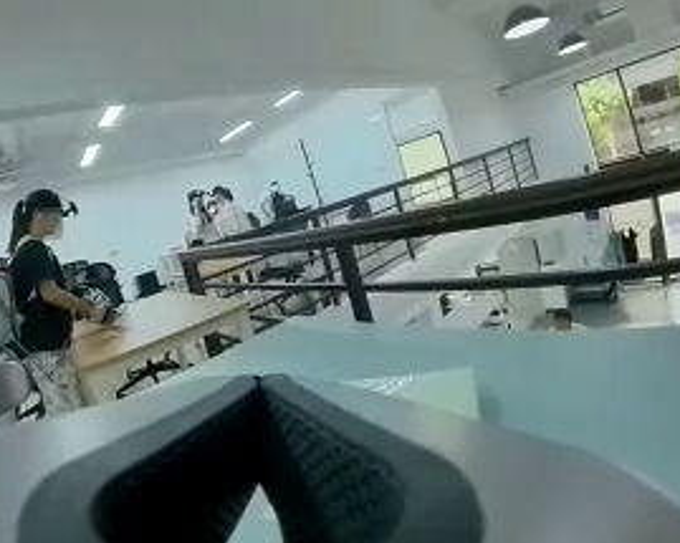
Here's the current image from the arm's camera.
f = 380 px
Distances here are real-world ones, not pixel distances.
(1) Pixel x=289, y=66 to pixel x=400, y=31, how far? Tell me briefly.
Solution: Roughly 2.22 m.
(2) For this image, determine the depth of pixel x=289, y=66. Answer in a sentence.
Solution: The camera is 3.15 m from pixel x=289, y=66.
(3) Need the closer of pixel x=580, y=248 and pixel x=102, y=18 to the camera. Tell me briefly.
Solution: pixel x=102, y=18
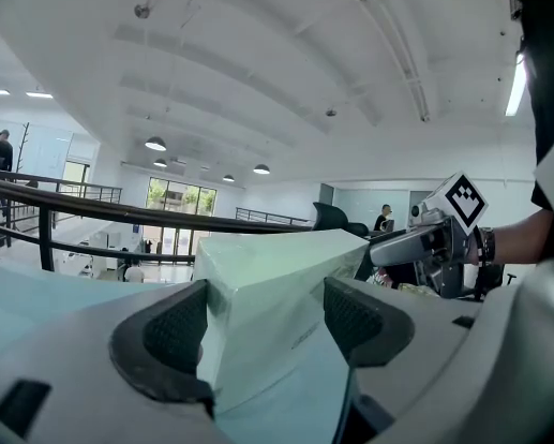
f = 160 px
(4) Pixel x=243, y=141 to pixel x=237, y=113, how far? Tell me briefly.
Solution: Roughly 1.41 m.
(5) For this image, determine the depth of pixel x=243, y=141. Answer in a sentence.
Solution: The camera is 5.30 m from pixel x=243, y=141.
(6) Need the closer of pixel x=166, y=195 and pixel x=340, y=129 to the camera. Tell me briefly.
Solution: pixel x=340, y=129
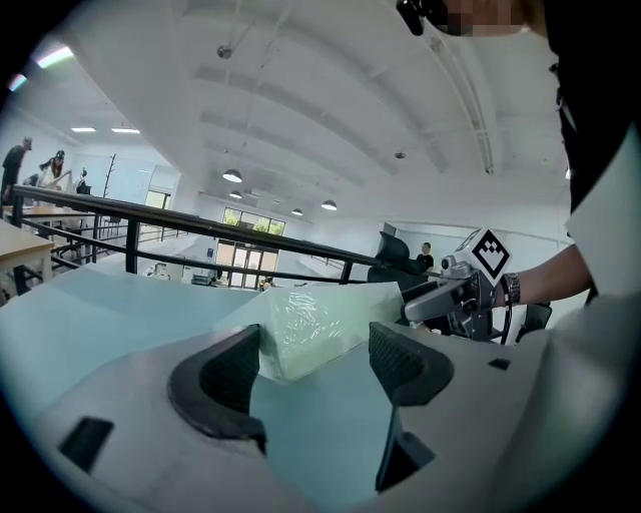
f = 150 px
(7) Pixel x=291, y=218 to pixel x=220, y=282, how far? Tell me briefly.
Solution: Roughly 5.31 m.
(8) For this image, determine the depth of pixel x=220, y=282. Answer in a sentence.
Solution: The camera is 7.50 m from pixel x=220, y=282.
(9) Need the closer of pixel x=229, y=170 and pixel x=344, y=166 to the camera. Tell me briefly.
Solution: pixel x=229, y=170
